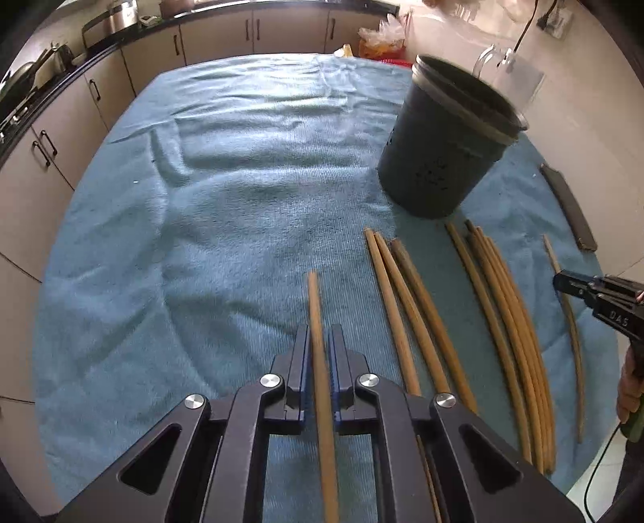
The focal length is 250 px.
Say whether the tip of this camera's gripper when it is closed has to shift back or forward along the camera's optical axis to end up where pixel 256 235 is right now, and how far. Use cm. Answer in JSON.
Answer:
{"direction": "forward", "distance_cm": 2.1}

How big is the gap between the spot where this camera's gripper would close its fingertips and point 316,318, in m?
0.008

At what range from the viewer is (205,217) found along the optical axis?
15.3 centimetres

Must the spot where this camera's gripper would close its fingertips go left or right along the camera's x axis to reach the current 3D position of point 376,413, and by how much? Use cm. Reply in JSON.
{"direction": "right", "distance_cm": 1.8}

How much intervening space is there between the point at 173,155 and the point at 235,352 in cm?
17.8

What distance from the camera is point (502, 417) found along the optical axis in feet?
0.377

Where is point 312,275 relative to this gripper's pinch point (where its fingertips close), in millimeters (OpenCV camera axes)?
(-5, -31, 14)

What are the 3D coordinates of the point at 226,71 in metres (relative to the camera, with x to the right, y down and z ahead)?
(-0.141, -0.297, 0.265)

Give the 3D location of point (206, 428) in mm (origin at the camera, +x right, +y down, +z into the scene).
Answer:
(-35, 50, 59)

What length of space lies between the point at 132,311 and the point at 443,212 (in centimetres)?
22.8

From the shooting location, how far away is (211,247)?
0.475 feet

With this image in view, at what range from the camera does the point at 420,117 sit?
0.379 feet

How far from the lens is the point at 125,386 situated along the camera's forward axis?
0.100m

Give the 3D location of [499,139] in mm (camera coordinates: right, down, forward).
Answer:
(101, -72, 98)

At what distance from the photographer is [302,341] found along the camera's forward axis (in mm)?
107

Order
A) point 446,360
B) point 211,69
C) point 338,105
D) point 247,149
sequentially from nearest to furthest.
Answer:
1. point 446,360
2. point 247,149
3. point 338,105
4. point 211,69

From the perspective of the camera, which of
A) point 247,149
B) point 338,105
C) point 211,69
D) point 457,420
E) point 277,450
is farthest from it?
point 211,69

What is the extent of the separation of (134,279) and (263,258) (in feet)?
0.297

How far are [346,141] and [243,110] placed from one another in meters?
0.116

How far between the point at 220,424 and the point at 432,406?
68 mm

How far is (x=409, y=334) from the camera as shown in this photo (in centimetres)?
13.6

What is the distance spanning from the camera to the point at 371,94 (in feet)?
0.839

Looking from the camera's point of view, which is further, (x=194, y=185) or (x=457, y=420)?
(x=194, y=185)

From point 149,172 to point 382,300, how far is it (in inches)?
8.43

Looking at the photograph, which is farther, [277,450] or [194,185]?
[194,185]

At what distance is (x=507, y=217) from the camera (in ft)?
0.636
